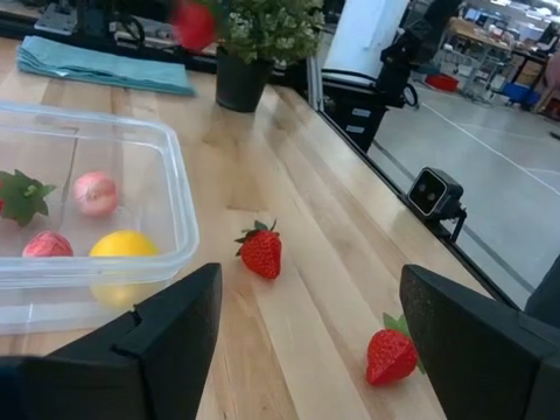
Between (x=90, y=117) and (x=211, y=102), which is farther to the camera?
(x=211, y=102)

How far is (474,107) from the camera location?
429.8 cm

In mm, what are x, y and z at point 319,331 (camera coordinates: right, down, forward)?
(27, 86, 266)

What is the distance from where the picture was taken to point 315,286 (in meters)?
0.305

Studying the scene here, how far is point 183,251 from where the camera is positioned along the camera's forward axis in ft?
0.665

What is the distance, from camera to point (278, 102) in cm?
66.8

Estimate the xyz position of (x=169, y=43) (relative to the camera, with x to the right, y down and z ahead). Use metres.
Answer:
(-0.199, -0.300, 0.680)

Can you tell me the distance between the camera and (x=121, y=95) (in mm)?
512

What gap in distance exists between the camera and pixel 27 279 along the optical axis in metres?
0.170

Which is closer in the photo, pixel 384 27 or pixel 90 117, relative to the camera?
pixel 90 117

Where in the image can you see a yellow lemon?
[121,247]

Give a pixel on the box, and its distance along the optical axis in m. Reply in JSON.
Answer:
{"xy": [43, 222], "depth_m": 0.279}

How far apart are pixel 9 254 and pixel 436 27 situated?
819mm

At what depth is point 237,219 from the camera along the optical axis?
1.151 ft

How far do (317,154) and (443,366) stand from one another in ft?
1.497

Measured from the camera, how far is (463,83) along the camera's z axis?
4173 millimetres

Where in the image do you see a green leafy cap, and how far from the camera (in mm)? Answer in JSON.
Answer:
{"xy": [16, 194], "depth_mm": 263}

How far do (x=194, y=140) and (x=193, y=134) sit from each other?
0.014 metres

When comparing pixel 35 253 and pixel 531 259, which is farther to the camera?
pixel 531 259

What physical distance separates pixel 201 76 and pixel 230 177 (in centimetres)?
33.3
